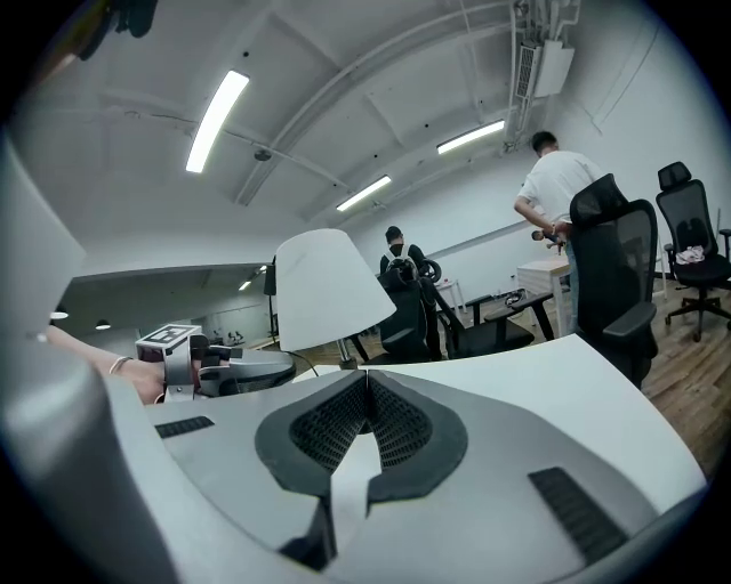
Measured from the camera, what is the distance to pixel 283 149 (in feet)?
6.910

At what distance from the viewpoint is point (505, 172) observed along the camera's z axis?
107.84 inches

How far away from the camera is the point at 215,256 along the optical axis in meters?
2.453

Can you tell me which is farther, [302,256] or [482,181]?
[482,181]

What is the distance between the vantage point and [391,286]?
1.353 metres

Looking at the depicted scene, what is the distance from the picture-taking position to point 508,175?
271.0 cm

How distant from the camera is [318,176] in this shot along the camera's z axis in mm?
3085

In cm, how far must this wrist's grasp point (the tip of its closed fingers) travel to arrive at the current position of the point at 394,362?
128.1

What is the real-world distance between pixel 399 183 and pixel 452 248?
1950 millimetres

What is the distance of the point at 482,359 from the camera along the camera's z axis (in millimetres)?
376

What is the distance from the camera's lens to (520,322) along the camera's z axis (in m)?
1.911

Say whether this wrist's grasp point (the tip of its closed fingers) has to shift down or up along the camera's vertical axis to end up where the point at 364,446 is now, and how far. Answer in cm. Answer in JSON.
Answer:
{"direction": "down", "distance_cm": 22.1}

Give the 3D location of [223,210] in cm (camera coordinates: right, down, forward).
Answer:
(-273.5, -144.2, 258.3)

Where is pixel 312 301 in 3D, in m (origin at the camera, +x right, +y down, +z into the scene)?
(-0.076, 0.021, 0.233)

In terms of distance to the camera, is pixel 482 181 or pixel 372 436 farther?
pixel 482 181

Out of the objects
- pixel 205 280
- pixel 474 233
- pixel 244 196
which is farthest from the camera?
pixel 205 280

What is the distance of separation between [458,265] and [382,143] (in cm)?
296.9

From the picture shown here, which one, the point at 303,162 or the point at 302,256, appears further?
the point at 303,162

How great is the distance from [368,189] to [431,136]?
1.518 metres

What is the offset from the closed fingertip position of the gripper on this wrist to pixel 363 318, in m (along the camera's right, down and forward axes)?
(0.002, -0.009, 0.125)

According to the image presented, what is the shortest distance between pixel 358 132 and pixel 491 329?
323.8 cm

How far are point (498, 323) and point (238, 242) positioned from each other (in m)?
3.924

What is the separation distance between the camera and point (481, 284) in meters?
3.457

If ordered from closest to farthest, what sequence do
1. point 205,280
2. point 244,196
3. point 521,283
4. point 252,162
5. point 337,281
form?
point 337,281
point 521,283
point 252,162
point 244,196
point 205,280

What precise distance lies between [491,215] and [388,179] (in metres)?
2.320

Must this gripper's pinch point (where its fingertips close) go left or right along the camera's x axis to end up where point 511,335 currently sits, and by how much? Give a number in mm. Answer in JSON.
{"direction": "right", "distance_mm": 926}

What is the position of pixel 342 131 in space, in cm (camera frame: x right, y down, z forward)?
(-40.2, -243.7, 218.7)
